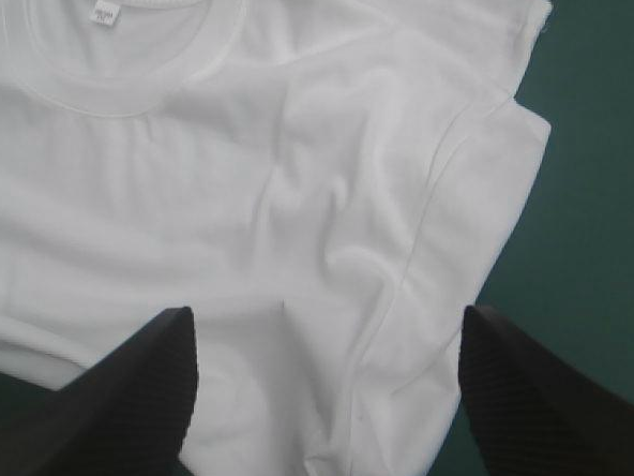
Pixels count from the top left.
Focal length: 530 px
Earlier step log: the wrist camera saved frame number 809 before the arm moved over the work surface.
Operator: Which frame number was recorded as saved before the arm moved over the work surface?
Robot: The saved frame was number 809.
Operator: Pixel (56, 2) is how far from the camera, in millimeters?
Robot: I'd say 338mm.
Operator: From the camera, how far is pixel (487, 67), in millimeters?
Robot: It's 284mm away.
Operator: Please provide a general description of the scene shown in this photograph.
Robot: A white garment with a round neckline and a small label inside the collar lies loosely spread and wrinkled on a dark green surface. Two dark gripper fingers extend into view from the lower left and lower right corners.
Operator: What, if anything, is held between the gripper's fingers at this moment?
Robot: Nothing appears to be gripped.
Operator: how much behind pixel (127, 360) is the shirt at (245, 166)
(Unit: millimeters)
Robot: Depth difference is 213mm.
